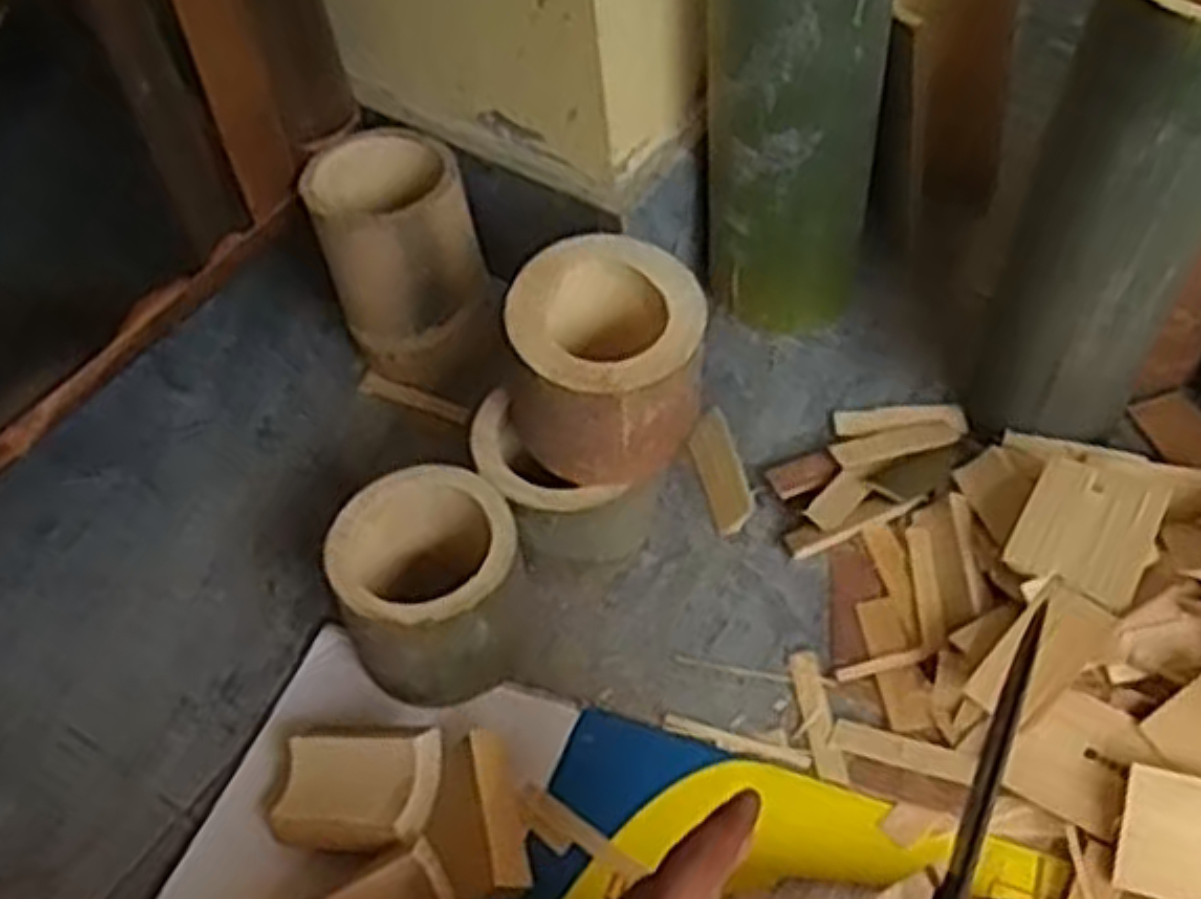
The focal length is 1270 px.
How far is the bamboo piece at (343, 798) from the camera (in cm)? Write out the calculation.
Edges: (272, 793), (437, 793)
True size ≈ 7.4 cm
Size in pixels = 437 - 272 = 165 px
Distance = focal length · true size / size in pixels = 1270 · 7.4 / 165 = 57.0 cm
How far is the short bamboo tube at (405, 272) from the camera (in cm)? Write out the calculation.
Edges: (357, 132), (446, 375)
True size ≈ 15.0 cm
Size in pixels = √((446 - 357)² + (375 - 132)²) = 259 px
Distance = focal length · true size / size in pixels = 1270 · 15.0 / 259 = 73.6 cm
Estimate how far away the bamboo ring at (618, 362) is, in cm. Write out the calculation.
Edges: (605, 234), (605, 487)
True size ≈ 12.0 cm
Size in pixels = 487 - 234 = 253 px
Distance = focal length · true size / size in pixels = 1270 · 12.0 / 253 = 60.2 cm
